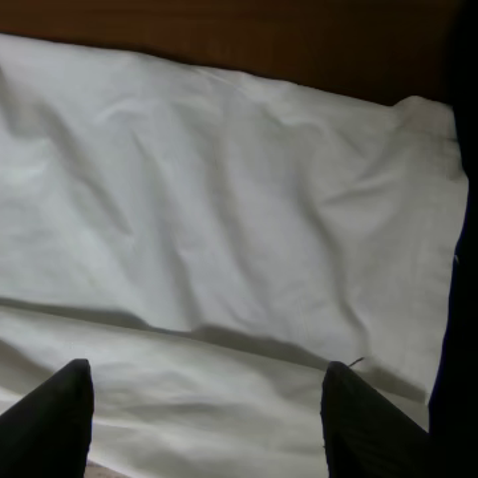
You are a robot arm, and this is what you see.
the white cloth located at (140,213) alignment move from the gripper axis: 4.6 centimeters left, 3.2 centimeters down.
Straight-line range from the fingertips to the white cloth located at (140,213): 20.1 centimeters.
